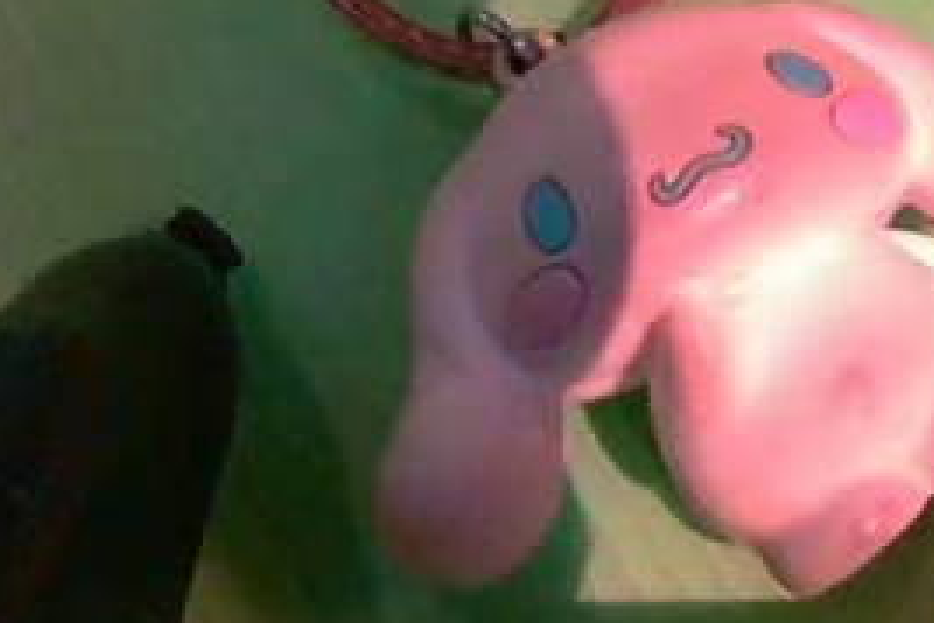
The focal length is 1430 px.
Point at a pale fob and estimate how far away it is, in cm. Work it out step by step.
Pixel: (666, 222)
Edge pixels: (726, 536), (814, 1)
Apparent span = √((814 - 726)² + (536 - 1)²) = 542 px
Actual span ≈ 3.6 cm
Depth = focal length × actual span / apparent span = 1430 × 3.6 / 542 = 9.5 cm
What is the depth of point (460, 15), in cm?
12.0
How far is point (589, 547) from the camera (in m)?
0.103
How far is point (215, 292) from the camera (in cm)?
10.4
